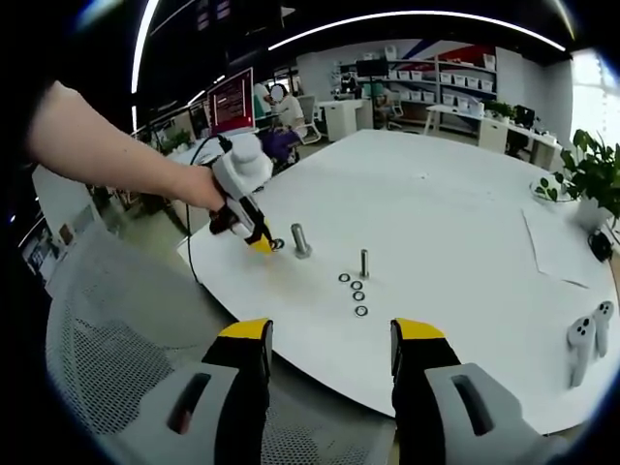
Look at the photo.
the point at 153,266 depth (from camera):
0.44 metres
depth to the point at 357,83:
3.51 metres
lens-to-point at 445,292 distance:
0.27 metres
the point at 163,176 distance from viewpoint:
0.20 metres
the point at 422,278 distance to camera:
0.30 metres
